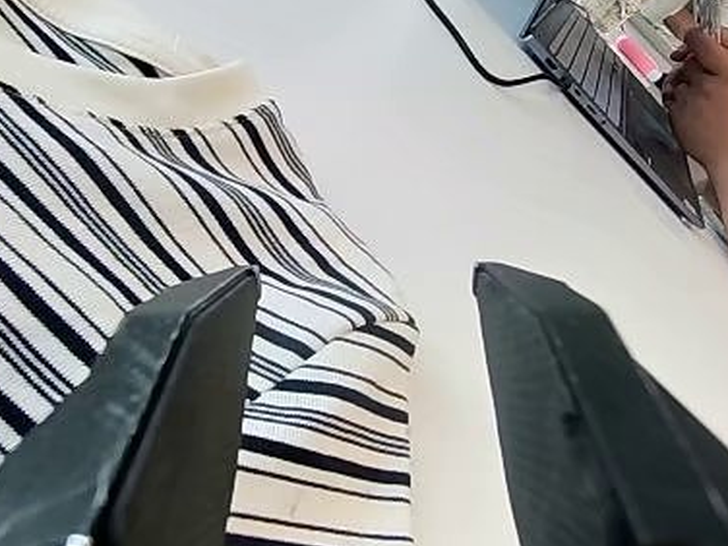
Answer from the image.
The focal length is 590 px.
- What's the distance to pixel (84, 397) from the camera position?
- 0.065 meters
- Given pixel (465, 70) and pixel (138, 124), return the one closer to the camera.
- Pixel (138, 124)
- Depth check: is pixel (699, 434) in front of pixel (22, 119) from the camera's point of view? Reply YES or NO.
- YES
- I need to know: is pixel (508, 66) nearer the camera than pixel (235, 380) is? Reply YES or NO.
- NO
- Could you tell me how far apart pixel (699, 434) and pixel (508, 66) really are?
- 0.429 meters
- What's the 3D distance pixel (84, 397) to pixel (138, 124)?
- 0.129 meters
